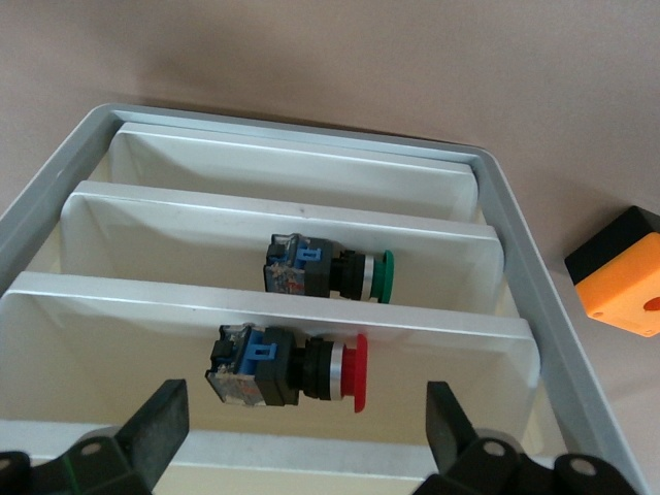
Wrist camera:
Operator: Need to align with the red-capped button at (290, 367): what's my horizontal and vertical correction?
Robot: left: 1.1 cm, then up: 0.2 cm
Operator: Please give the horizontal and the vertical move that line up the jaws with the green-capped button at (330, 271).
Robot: right: 0.9 cm, then up: 4.4 cm
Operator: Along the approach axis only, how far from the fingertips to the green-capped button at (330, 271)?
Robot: 8.0 cm
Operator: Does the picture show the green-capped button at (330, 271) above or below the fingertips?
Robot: above
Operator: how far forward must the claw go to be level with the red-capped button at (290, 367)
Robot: 3.3 cm
